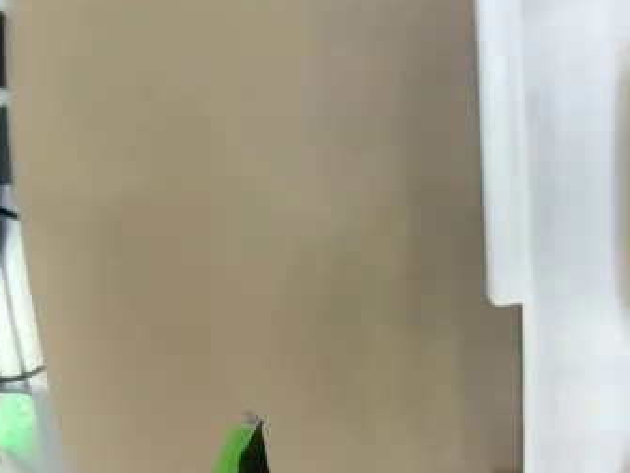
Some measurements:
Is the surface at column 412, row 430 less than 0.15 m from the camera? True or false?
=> false
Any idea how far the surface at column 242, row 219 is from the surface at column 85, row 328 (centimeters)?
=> 10.8
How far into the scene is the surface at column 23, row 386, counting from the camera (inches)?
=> 21.0
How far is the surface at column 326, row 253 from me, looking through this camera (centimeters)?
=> 31.8
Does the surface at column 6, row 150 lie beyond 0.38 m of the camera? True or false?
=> true
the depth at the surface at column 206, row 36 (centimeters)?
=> 31.2
